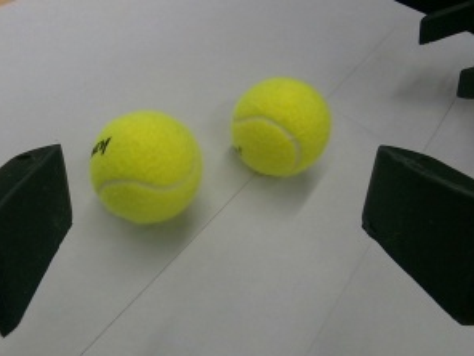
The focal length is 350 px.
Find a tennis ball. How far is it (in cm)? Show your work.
Pixel: (146, 157)
Endpoints: (145, 111), (145, 222)
Size in the image = 222 - 111 = 111 px
Actual size: about 6.1 cm
Depth = focal length * actual size / size in the image = 350 * 6.1 / 111 = 19.2 cm
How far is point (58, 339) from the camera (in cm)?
18.0
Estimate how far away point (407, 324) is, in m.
0.21
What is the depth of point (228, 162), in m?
0.26
